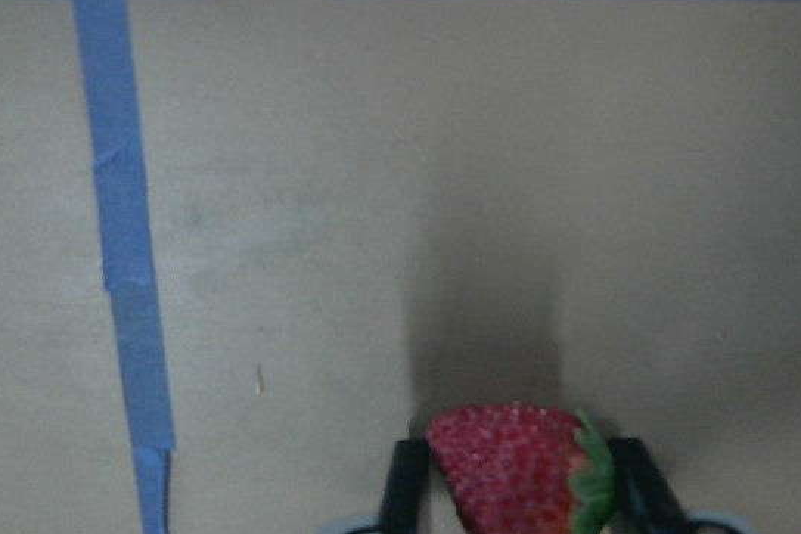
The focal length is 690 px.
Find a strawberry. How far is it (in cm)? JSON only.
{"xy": [527, 468], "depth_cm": 13.2}
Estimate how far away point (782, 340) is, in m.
0.15
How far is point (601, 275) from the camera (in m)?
0.14
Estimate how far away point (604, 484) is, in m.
0.13
